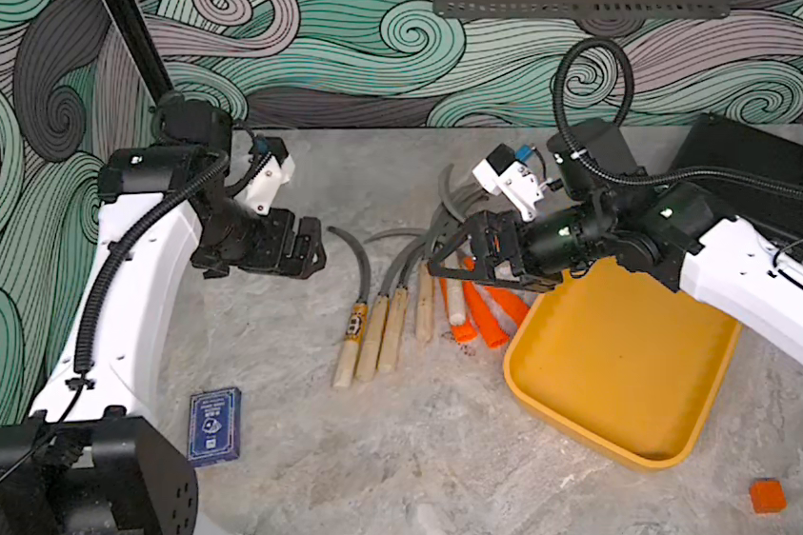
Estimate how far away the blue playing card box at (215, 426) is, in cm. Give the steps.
Endpoints: (215, 387), (215, 464)
Actual span ≈ 9.4 cm
Apparent span = 464 - 387 = 77 px
Focal length ≈ 690 px
Distance = focal length · actual span / apparent span = 690 · 9.4 / 77 = 84.2 cm
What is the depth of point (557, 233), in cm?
65.5
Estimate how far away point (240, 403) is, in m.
0.914
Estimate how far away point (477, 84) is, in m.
1.207
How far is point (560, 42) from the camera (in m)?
1.150
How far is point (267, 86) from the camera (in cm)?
120.0
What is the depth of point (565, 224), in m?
0.653
